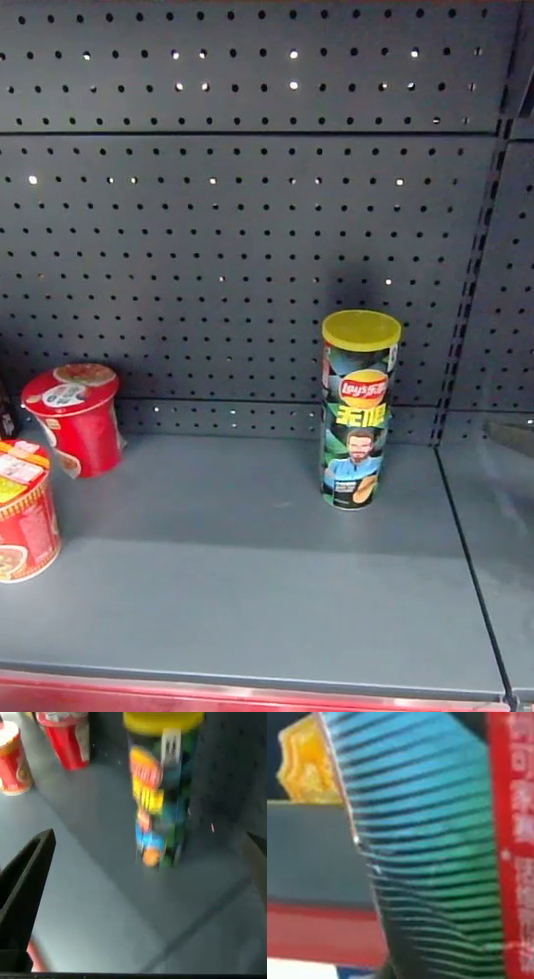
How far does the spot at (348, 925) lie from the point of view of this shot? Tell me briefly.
Along the camera's viewing axis, the spot at (348, 925) is 40.7cm out.
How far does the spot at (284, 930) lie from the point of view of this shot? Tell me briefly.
Along the camera's viewing axis, the spot at (284, 930) is 42.7cm out.
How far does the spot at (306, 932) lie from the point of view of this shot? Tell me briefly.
Along the camera's viewing axis, the spot at (306, 932) is 42.2cm out.
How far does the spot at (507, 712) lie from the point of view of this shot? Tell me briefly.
Along the camera's viewing axis, the spot at (507, 712) is 4.1cm out.
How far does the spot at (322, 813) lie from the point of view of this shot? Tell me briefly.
Along the camera's viewing axis, the spot at (322, 813) is 48.2cm out.
